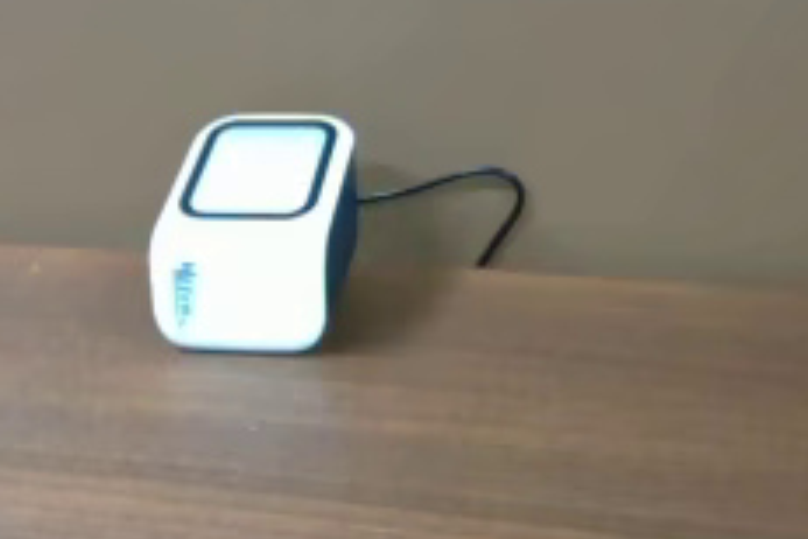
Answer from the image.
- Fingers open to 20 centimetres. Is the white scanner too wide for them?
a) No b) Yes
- a
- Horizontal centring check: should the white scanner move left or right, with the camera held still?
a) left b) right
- b
